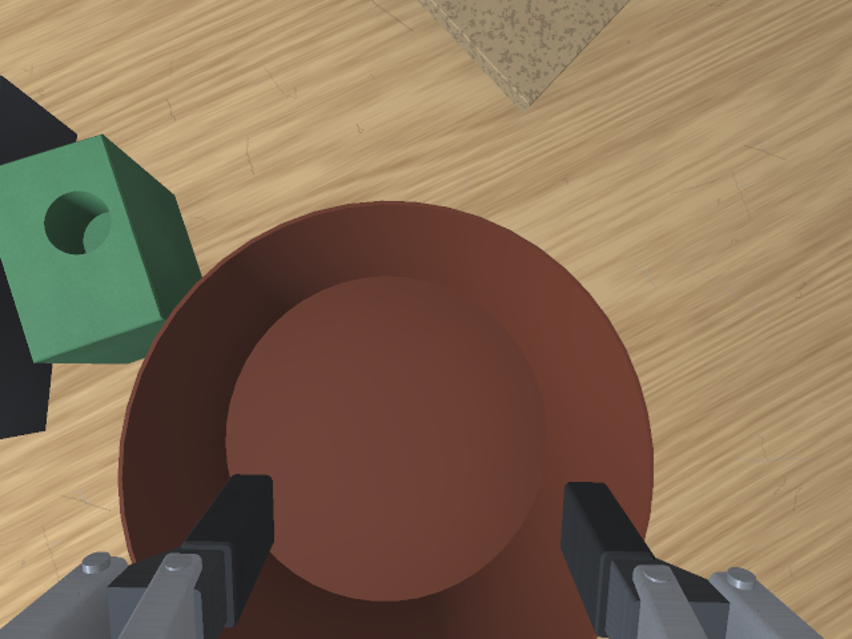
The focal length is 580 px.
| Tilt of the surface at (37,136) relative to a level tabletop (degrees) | 90 |
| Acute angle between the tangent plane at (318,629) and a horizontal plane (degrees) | 81 |
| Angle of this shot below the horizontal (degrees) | 83 |
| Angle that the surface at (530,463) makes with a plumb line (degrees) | 90 |
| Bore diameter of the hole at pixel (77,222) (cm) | 2.0 |
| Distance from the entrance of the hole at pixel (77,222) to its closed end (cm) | 2.4 |
